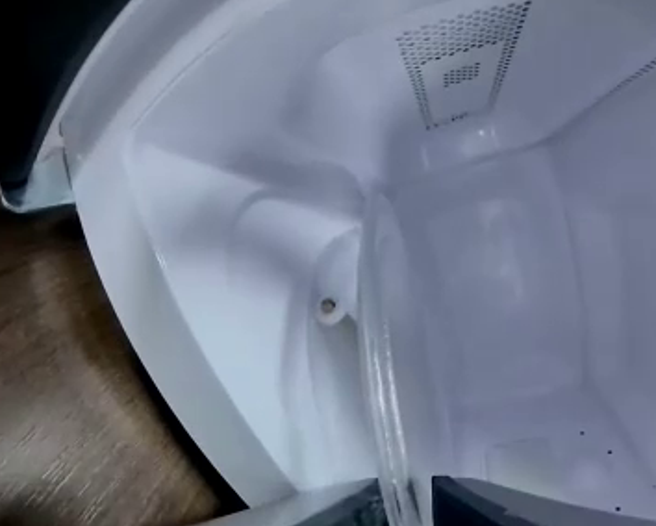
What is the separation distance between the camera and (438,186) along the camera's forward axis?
0.28 m

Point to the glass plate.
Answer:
(382,350)

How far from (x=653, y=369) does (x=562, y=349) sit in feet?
0.38

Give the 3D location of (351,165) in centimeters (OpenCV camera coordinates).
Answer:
(1.2, -6.0, 17.8)

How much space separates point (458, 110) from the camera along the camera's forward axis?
0.19 metres

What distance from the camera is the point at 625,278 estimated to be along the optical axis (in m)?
0.15

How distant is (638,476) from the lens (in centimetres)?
8.4

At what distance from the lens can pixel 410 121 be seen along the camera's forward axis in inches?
7.09

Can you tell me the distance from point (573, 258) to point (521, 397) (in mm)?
176

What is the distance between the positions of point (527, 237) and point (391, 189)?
0.482 feet

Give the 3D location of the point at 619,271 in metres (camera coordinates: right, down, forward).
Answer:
(0.237, -0.010, 0.157)

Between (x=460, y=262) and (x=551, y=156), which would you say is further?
(x=460, y=262)

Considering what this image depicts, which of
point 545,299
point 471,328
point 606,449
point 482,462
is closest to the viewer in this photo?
point 606,449

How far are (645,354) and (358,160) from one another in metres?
0.27

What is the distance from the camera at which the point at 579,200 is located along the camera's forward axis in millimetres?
195

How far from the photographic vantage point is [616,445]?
0.12 meters

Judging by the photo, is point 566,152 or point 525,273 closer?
point 566,152

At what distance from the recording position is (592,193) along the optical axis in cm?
17.6
